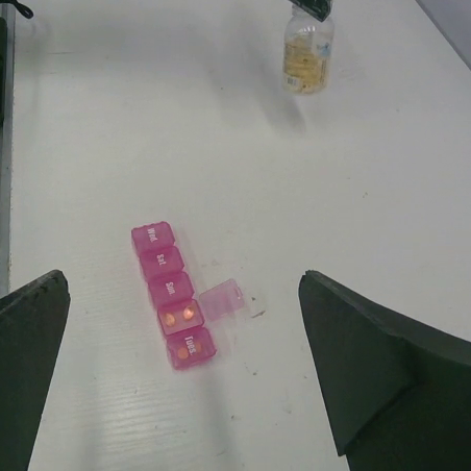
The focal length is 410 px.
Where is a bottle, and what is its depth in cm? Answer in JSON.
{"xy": [308, 36], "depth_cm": 40.9}
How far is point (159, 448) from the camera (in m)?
0.329
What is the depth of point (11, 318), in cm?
10.1
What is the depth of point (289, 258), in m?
0.433
